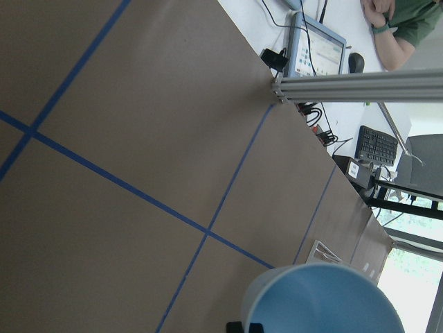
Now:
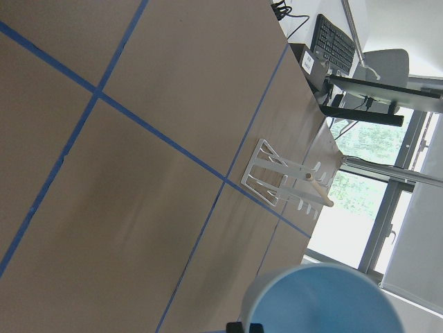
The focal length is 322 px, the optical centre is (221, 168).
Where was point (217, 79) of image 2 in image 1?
[282, 204]
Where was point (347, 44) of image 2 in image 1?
[389, 142]
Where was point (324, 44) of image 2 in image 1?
[367, 147]
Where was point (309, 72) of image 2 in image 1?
[355, 176]
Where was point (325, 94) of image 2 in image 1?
[371, 188]
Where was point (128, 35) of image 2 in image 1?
[227, 192]
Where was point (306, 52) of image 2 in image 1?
[351, 162]
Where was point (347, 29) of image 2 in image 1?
[388, 128]
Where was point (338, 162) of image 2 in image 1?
[388, 247]
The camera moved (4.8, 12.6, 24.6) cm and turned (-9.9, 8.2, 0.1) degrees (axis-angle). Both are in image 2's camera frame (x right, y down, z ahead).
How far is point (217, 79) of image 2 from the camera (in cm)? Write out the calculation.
Match in image 1: (282, 204)
Lens distortion: small
With the camera's turn undone = (282, 204) rotated by (9.9, -8.2, -0.1) degrees = (235, 148)
Parallax in y = 148 - 79 = 69 px
Pixels from centre = 148 - 168 = -20 px
Depth = (focal length × move down - pixels from centre × move ahead) / parallax = (322 × 12.6 - (-20) × 24.6) / 69 = (4057.2 - (-492)) / 69 = 4549.2 / 69 = 65.9 cm
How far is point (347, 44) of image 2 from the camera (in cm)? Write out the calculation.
Match in image 1: (389, 142)
Lens distortion: small
With the camera's turn undone = (389, 142) rotated by (9.9, -8.2, -0.1) degrees = (338, 88)
Parallax in y = 88 - 44 = 44 px
Pixels from centre = 88 - 168 = -80 px
Depth = (focal length × move down - pixels from centre × move ahead) / parallax = (322 × 12.6 - (-80) × 24.6) / 44 = (4057.2 - (-1968)) / 44 = 6025.2 / 44 = 136.9 cm
